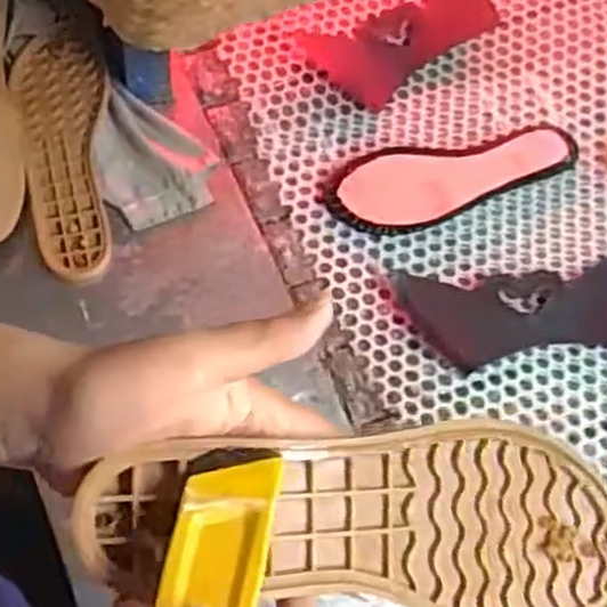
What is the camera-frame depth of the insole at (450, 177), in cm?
77.7
